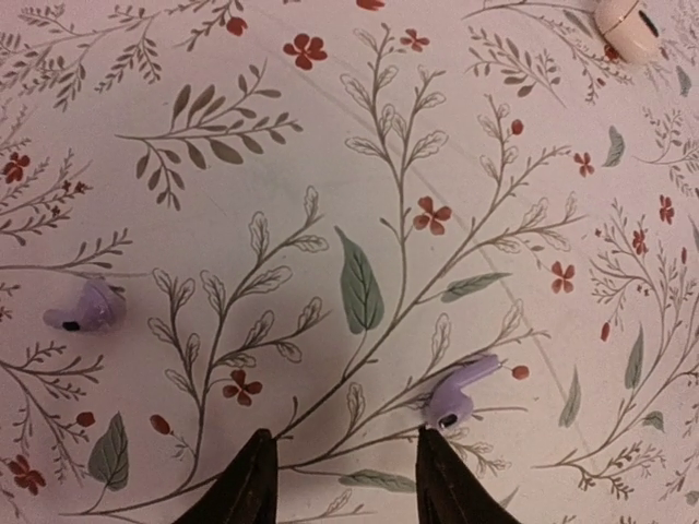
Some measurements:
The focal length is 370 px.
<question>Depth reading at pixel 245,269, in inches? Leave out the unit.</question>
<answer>4.6</answer>
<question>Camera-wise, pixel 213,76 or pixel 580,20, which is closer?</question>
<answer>pixel 213,76</answer>
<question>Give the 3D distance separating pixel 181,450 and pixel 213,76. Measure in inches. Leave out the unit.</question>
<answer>5.3</answer>
